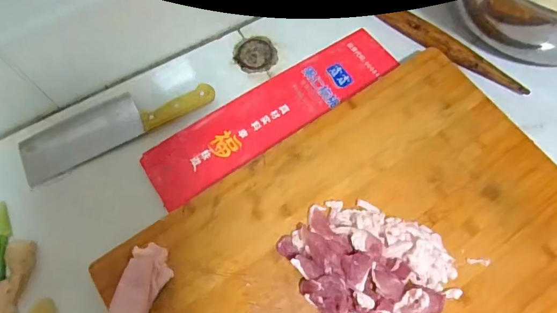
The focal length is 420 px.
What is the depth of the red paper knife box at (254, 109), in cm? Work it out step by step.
Endpoints: (153, 186), (377, 40)
Real size ≈ 39.4 cm
Apparent size = sqrt((377 - 153)^2 + (186 - 40)^2) = 267 px
Distance = focal length * real size / apparent size = 420 * 39.4 / 267 = 62.0 cm
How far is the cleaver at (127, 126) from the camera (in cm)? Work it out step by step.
Endpoints: (24, 173), (209, 84)
Real size ≈ 29.9 cm
Apparent size = sqrt((209 - 24)^2 + (173 - 84)^2) = 205 px
Distance = focal length * real size / apparent size = 420 * 29.9 / 205 = 61.3 cm
